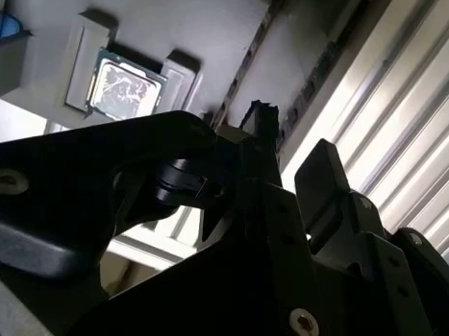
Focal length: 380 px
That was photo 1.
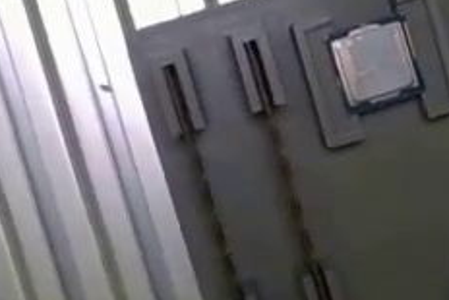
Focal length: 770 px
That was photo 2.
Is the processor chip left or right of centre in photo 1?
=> left
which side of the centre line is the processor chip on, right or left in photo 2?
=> right
